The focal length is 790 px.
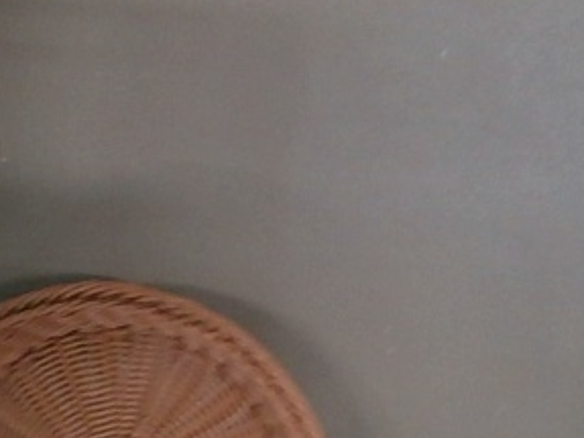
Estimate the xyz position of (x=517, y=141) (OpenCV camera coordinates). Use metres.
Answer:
(0.144, -0.050, 0.520)

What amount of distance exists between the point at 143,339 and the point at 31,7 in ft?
0.77

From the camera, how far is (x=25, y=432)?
53.2 cm

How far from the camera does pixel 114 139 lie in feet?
1.72

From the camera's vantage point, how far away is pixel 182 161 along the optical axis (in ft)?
1.72

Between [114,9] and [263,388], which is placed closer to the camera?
[263,388]

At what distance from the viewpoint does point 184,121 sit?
522 millimetres

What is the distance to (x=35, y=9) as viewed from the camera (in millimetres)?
516

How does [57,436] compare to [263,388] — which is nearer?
[263,388]

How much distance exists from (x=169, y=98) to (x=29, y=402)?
22.9cm

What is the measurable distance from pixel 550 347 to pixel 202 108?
0.28 m

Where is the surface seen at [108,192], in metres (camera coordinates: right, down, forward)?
(-0.125, -0.018, 0.527)

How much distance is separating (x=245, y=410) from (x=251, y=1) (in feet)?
0.88

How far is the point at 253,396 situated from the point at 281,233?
0.356 feet

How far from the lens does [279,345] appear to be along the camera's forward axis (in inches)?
21.08

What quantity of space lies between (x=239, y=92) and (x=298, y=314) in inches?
6.02

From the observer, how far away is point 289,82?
519 mm

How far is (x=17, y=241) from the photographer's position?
0.53 m

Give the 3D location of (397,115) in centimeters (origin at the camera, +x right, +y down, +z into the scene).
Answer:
(6.7, -6.7, 51.9)

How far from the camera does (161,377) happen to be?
52.5cm
